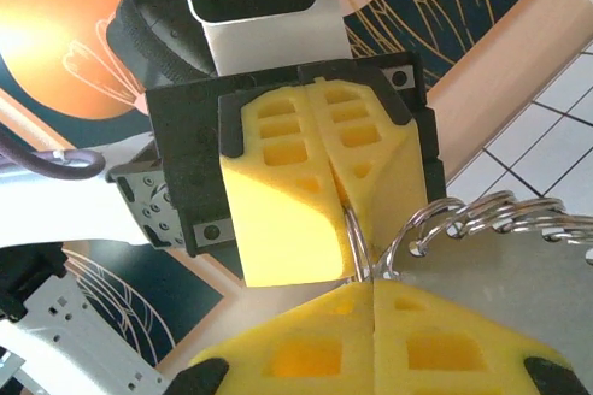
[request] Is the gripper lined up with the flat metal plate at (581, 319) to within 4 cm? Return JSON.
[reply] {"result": false}
